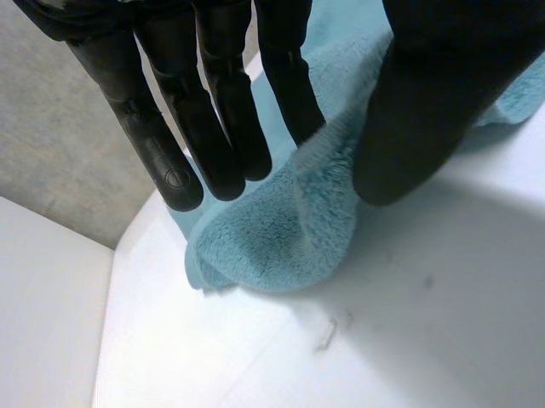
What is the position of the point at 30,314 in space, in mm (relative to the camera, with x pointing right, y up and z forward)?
(-298, -133, 405)

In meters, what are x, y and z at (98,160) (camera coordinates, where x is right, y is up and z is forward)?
(-0.327, 0.087, 0.621)

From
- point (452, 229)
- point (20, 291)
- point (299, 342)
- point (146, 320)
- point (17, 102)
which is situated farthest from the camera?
point (17, 102)

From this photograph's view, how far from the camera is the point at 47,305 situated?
43.4cm

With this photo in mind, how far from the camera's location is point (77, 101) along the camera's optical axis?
0.577m

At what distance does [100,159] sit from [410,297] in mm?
628

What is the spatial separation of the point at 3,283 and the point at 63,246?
5.95 inches

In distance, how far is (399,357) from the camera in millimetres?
129

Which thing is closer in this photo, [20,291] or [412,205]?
[412,205]

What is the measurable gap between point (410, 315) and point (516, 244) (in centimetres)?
4.7

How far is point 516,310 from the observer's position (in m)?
0.110

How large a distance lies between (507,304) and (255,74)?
0.548 meters

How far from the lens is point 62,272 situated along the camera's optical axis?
51.0 cm

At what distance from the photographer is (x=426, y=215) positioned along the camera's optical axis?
0.503ft

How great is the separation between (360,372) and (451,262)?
59 mm

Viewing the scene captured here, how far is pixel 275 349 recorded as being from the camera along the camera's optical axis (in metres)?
0.181

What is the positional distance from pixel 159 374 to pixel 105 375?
13.9 centimetres

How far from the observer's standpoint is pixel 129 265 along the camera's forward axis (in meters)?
0.514

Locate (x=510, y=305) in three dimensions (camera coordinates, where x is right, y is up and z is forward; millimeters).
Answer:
(80, -33, 112)

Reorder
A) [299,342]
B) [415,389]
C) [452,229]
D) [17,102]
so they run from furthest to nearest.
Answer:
1. [17,102]
2. [299,342]
3. [452,229]
4. [415,389]

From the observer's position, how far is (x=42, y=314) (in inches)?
16.37

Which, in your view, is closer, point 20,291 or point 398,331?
point 398,331
